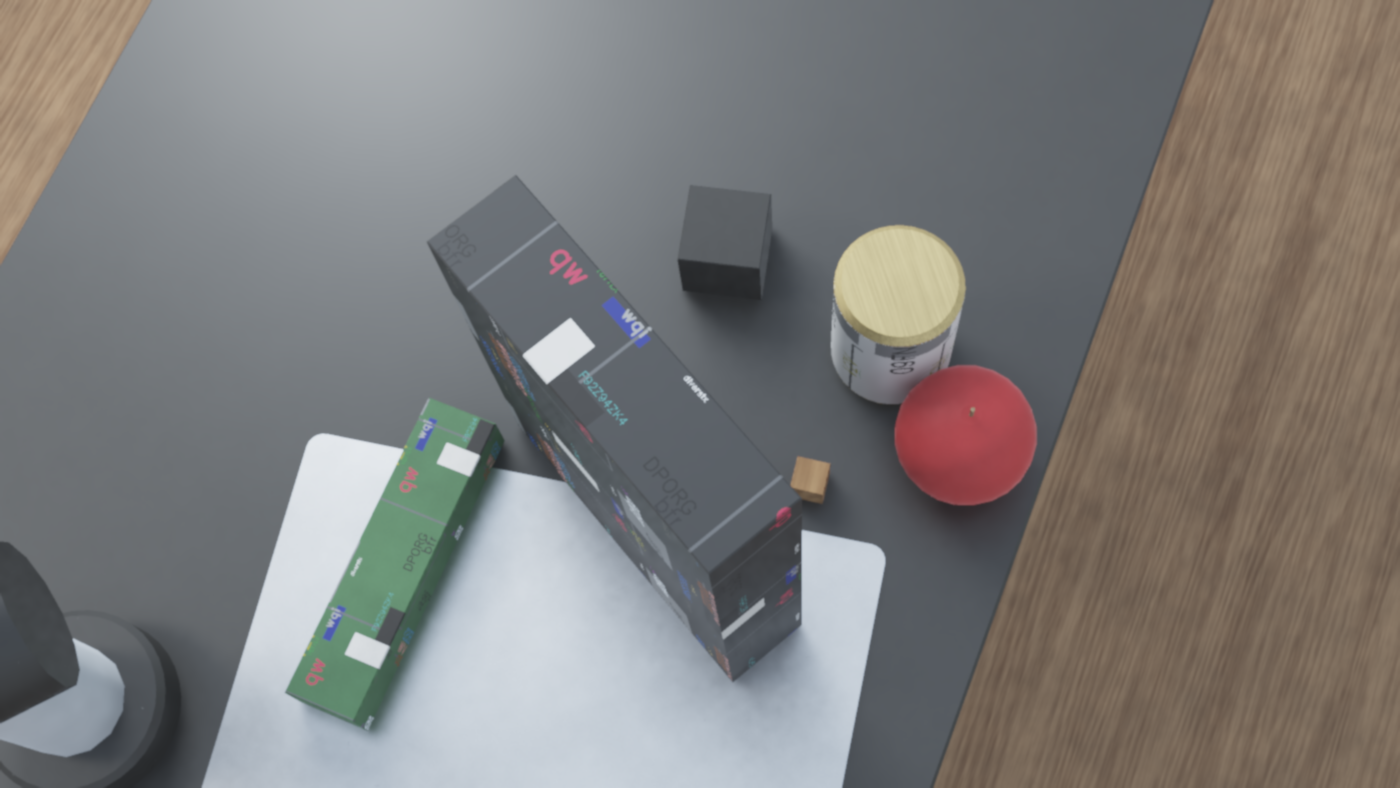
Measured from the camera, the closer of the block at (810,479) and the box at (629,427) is the box.
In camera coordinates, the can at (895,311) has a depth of 0.968 m.
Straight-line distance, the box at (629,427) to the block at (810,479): 0.279 m.
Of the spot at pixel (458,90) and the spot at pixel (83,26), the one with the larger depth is the spot at pixel (83,26).
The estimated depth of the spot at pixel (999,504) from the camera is 1.041 m.
